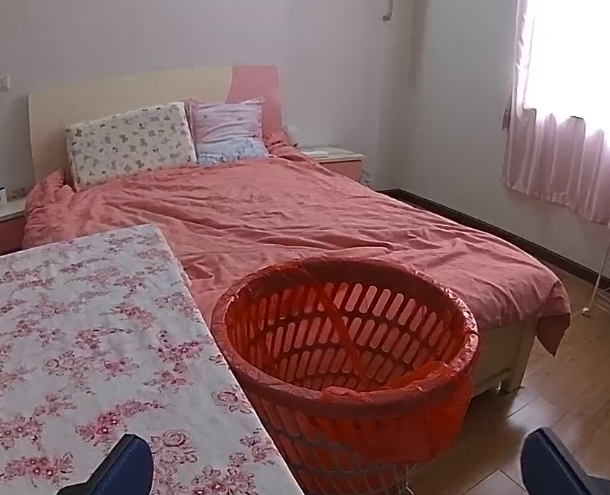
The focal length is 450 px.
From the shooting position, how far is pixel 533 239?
8.239 feet

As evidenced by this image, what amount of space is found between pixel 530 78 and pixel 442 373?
2528mm

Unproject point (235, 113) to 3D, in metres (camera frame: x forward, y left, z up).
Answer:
(2.470, 0.402, 0.775)

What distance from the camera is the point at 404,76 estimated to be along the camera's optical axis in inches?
124.47

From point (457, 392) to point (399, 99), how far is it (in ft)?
10.404

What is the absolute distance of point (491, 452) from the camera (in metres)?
1.081

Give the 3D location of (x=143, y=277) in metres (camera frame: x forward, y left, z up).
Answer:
(0.507, 0.193, -0.031)

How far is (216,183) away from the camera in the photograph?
1995 mm

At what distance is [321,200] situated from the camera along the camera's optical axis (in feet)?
5.688

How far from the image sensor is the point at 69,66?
2.042 metres

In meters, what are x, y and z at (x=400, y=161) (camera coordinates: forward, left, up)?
(3.401, -0.733, 0.682)

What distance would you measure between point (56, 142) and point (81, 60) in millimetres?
471

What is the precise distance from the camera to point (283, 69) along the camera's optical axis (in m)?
2.694

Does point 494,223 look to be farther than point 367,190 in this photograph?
Yes

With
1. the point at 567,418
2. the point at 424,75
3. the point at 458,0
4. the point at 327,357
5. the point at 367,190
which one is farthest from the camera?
the point at 424,75

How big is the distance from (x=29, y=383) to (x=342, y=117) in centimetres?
294.6

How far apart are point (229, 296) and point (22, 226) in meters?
1.855

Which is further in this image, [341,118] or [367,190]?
[341,118]

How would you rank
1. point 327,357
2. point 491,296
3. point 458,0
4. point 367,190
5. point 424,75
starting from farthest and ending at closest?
point 424,75 → point 458,0 → point 367,190 → point 491,296 → point 327,357

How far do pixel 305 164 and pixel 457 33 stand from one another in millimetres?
1530

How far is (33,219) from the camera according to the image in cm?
158.7

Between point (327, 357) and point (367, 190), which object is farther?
point (367, 190)

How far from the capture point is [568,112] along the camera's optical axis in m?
2.094
